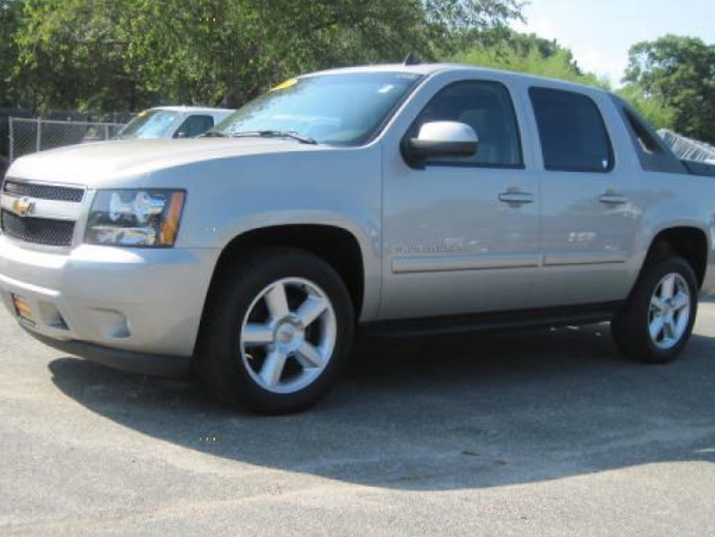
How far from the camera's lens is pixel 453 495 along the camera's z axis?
13.8ft

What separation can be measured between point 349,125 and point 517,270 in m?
1.41

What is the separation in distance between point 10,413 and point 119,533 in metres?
1.65

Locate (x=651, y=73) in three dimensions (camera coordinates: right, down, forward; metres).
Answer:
(22.41, -14.85, 75.90)

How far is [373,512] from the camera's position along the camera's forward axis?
13.0 feet

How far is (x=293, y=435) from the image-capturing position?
16.1ft

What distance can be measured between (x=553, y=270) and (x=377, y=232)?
4.90ft

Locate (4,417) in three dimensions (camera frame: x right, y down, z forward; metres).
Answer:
(-1.72, 0.73, 4.87)

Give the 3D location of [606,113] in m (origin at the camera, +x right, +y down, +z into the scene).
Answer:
(1.75, -1.08, 6.99)

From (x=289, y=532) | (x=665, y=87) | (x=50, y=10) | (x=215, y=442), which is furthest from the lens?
(x=665, y=87)

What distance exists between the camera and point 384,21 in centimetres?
2006

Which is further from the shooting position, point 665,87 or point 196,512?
point 665,87

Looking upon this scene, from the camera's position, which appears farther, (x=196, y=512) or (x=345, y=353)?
(x=345, y=353)

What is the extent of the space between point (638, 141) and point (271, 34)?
12898mm

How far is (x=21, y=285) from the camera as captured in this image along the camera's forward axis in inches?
200

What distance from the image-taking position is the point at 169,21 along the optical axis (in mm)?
19473

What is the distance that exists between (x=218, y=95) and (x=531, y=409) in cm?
1664

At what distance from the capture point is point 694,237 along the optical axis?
25.0 feet

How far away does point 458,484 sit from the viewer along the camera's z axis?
14.3ft

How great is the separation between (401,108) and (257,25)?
14.0 m

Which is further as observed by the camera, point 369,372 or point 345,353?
point 369,372

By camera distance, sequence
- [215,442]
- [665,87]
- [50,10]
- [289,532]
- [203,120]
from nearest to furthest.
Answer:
[289,532]
[215,442]
[203,120]
[50,10]
[665,87]

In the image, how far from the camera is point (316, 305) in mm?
5266
